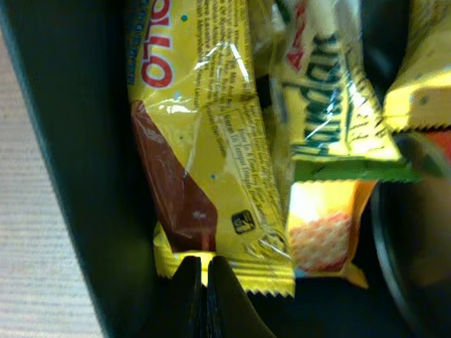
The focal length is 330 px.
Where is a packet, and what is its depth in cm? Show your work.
Pixel: (196, 117)
Endpoints: (137, 148), (262, 128)
Size in the image = sqrt((262 - 137)^2 + (148 - 128)^2) = 127 px
Physical size: about 3.7 cm
Distance from the camera = focal length * physical size / size in the image = 330 * 3.7 / 127 = 9.6 cm
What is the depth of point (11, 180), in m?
0.16
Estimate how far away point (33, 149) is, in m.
0.15
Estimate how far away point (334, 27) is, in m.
0.09
